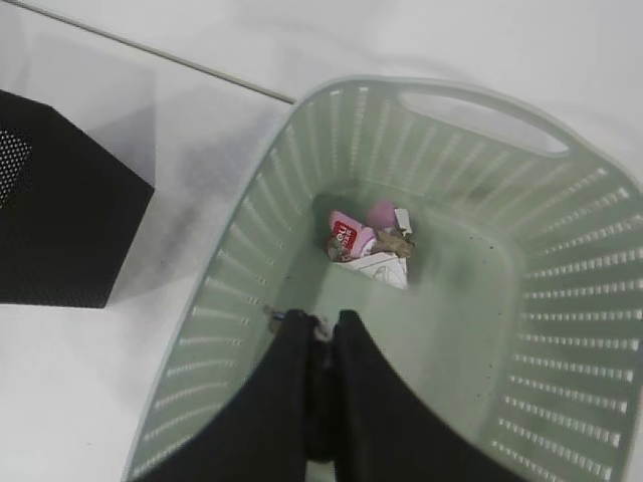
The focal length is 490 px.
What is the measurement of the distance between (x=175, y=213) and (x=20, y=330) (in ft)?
0.326

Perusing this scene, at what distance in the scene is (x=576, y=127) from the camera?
28.9 cm

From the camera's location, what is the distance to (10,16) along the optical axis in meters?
0.301

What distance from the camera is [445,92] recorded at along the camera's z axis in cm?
19.1

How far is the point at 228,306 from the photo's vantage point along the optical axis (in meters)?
0.214

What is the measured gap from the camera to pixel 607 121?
0.288 metres

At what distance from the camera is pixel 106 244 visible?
0.244 meters

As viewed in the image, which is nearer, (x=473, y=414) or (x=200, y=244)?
(x=473, y=414)

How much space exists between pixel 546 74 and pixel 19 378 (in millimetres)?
336

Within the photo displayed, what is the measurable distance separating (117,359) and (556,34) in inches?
12.30

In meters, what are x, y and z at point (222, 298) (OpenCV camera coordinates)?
(-0.042, 0.032, 0.203)

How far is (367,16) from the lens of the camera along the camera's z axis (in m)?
0.304

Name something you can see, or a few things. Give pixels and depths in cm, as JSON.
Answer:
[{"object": "sage-green basket", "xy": [562, 301], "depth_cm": 23.0}]

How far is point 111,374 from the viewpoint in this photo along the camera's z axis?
25.7 cm

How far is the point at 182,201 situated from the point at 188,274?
0.137 ft

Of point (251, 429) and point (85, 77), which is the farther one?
point (85, 77)

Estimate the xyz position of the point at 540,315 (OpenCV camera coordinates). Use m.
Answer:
(0.106, 0.046, 0.243)

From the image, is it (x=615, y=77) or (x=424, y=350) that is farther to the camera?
(x=615, y=77)
